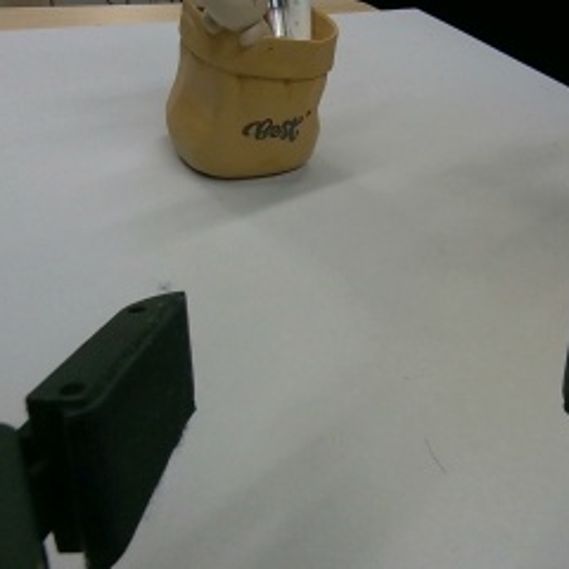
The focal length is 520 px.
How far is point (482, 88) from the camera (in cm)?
48.6
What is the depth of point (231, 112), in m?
0.251
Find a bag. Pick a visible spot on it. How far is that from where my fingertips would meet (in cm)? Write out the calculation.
Where the fingertips would meet: at (382, 319), depth ≈ 11.4 cm
Bag: at (245, 88), depth ≈ 24.4 cm
Ahead = object depth - fingertip depth = 24.4 - 11.4 = 13.0 cm
Right of the fingertips ≈ -5.4 cm
Down from the fingertips ≈ -10.1 cm
Straight-line distance = √(ahead² + right² + down²) = √(13.0² + (-5.4)² + (-10.1)²) = 17.3 cm
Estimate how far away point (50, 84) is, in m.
0.313
